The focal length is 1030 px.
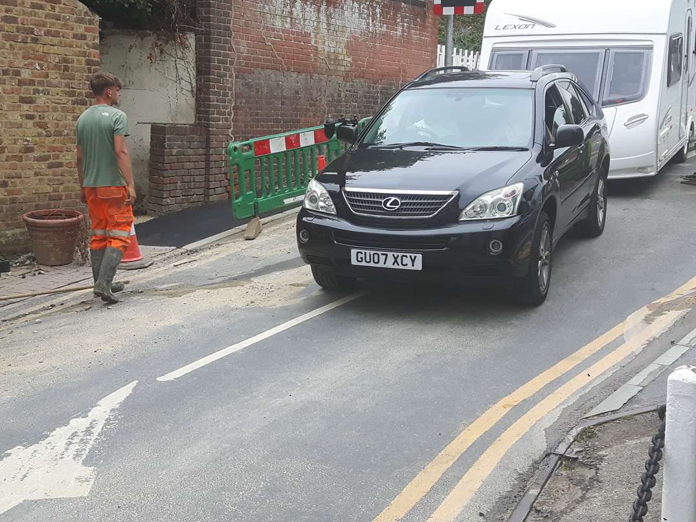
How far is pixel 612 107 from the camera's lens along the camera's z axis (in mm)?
13277

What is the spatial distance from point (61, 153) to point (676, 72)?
27.3 feet

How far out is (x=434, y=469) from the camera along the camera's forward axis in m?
5.24

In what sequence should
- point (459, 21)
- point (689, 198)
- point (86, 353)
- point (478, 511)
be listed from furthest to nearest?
point (459, 21)
point (689, 198)
point (86, 353)
point (478, 511)

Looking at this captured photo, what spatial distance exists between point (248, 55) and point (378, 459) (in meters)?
10.0

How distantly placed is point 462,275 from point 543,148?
5.26ft

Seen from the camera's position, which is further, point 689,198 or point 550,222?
point 689,198

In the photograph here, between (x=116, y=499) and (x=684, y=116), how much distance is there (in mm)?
12539

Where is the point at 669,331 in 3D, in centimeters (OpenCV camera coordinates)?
(242, 53, 773)

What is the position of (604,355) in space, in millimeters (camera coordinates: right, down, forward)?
(1793, 658, 7190)

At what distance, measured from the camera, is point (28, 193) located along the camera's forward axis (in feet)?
36.3

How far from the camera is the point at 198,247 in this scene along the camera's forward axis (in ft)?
37.4

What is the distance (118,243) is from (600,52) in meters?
7.58

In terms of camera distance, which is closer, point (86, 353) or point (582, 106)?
point (86, 353)

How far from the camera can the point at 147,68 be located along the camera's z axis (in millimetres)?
13453

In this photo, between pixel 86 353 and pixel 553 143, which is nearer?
pixel 86 353

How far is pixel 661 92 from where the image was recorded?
13.3m

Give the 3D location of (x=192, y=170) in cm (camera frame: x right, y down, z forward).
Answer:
(-205, -119, 1370)

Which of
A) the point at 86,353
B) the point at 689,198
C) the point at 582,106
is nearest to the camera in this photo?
the point at 86,353

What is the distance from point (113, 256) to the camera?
350 inches

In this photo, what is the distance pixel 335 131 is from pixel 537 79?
193 centimetres

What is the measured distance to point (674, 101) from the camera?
47.1 feet

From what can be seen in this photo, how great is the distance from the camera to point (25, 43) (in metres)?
10.9
